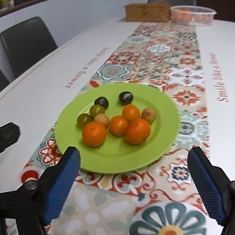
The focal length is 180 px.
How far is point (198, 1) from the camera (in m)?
1.970
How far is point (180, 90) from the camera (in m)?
0.398
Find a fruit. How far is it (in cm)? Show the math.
Location: (114, 120)
Edge pixels: (113, 135), (122, 116)
Size in pixels = sqrt((122 - 113)**2 + (135 - 116)**2) = 21 px
True size ~ 3.4 cm
Depth = focal length * true size / size in pixels = 180 * 3.4 / 21 = 29.1 cm
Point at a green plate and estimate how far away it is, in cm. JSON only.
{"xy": [160, 132], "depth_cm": 28.4}
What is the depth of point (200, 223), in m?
0.170
